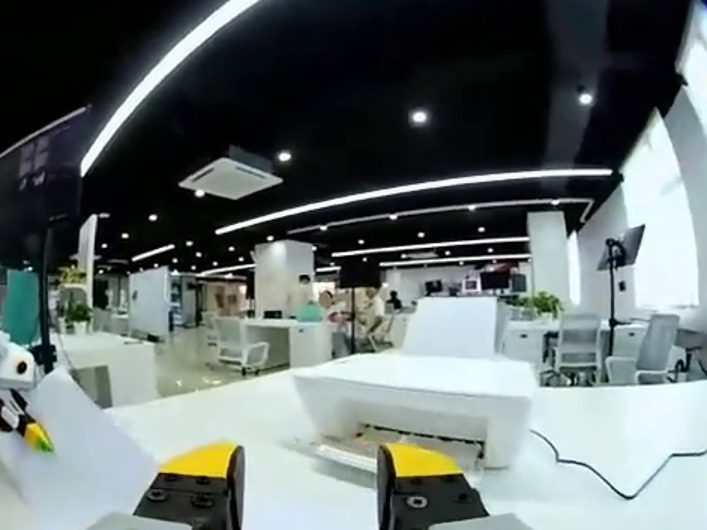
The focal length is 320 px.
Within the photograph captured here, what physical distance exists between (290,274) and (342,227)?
1182 millimetres

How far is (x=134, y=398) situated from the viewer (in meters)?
1.66

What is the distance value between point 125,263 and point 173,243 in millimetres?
963

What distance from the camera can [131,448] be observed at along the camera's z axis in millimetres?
278

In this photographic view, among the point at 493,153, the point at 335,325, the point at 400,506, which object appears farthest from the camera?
the point at 335,325

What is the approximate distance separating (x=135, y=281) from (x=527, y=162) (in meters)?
4.90

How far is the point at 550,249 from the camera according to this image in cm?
470.5

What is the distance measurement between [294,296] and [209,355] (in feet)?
5.73

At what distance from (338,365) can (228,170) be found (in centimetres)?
310.7

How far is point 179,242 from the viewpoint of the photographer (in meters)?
4.82

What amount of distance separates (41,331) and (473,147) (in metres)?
4.16

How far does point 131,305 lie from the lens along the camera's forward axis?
2.60m

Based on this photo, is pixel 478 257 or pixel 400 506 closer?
pixel 400 506

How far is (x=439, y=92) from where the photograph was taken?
8.454 feet

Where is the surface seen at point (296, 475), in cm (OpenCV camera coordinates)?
(-8.1, 32.5, 40.7)

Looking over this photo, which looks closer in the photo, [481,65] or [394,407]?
[394,407]

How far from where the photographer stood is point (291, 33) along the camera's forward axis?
1.85 metres

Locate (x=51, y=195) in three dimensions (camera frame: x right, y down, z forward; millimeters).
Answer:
(-830, -237, 572)

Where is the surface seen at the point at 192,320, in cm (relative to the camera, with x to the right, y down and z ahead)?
(-260.6, 86.9, 462.0)

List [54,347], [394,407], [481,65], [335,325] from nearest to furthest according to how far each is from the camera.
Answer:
[394,407], [54,347], [481,65], [335,325]

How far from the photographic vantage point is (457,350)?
681 millimetres

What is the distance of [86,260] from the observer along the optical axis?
8.671 feet

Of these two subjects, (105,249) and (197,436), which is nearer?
(197,436)
